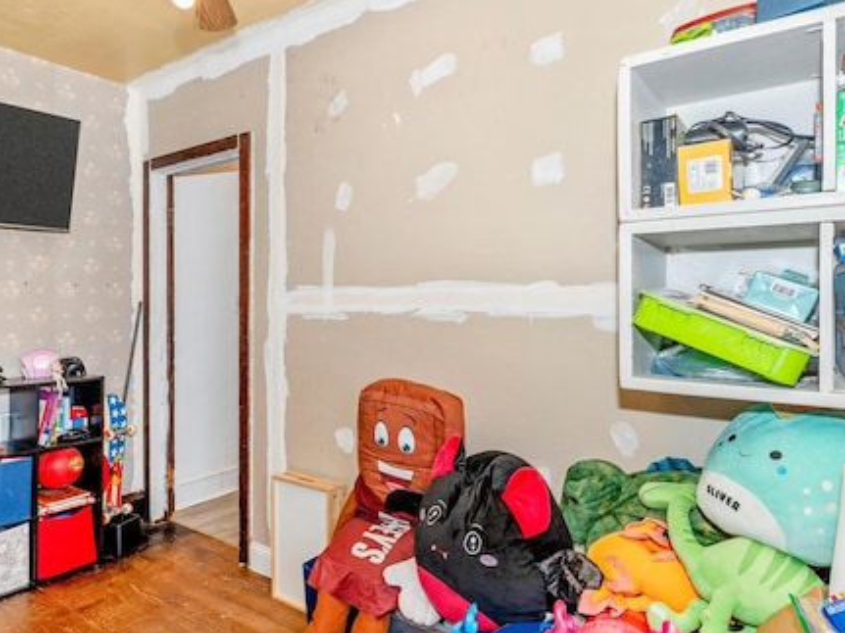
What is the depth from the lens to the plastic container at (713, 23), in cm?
150.0
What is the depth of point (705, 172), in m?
1.50
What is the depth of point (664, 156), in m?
1.58
